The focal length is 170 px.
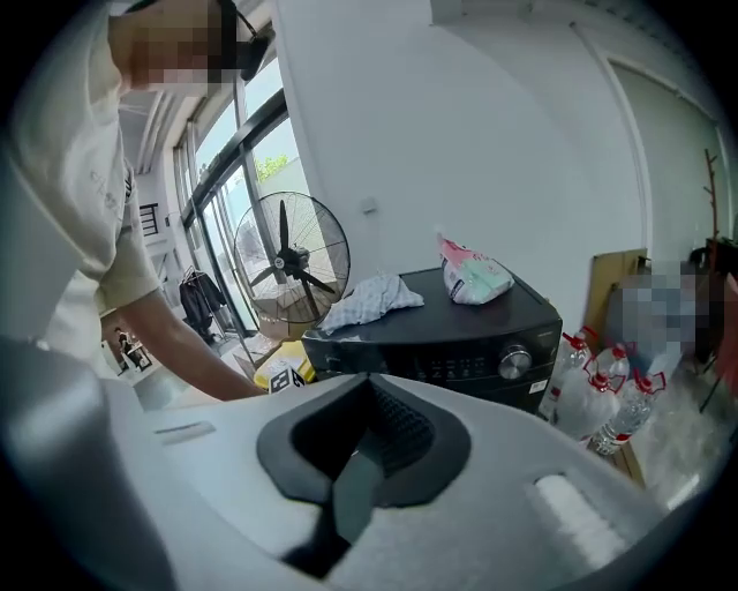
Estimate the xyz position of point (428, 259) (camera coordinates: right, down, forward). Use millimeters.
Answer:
(336, -185, 978)

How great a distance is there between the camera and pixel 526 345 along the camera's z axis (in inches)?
9.20

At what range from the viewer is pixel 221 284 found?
2319 mm

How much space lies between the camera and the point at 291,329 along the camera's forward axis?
1.334m

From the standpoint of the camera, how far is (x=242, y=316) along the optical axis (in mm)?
2502

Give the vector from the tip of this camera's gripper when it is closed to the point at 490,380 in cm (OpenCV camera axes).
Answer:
(23.5, 11.6, 16.5)

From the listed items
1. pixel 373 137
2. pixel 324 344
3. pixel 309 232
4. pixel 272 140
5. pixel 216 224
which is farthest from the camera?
pixel 216 224

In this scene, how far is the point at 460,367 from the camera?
0.284 m

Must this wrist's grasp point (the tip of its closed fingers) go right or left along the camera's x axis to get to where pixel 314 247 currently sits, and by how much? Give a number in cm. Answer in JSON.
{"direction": "left", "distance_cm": 38.3}

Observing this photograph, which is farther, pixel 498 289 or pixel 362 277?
pixel 362 277

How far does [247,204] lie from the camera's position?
1.659 meters

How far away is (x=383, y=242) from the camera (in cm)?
103.3

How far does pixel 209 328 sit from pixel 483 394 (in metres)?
4.128

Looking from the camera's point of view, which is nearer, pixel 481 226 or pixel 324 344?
pixel 324 344

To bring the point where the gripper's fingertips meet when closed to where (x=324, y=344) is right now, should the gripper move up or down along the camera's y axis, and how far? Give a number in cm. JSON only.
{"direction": "down", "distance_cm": 7.7}

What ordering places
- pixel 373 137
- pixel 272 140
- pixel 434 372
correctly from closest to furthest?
1. pixel 434 372
2. pixel 373 137
3. pixel 272 140

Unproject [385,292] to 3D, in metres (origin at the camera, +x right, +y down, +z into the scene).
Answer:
(0.043, 0.004, 0.487)

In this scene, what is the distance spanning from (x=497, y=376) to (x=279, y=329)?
1.537 meters

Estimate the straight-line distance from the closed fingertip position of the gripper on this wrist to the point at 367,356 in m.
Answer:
0.264

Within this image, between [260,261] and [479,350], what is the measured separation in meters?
2.184

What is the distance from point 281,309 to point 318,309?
0.431 metres

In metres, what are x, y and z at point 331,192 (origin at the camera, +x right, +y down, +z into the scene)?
(-0.249, -0.631, 1.016)

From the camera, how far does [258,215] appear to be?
5.222ft

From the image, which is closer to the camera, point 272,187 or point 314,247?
point 314,247

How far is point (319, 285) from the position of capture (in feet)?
3.203

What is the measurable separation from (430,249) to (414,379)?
79.3cm

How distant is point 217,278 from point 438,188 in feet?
10.479
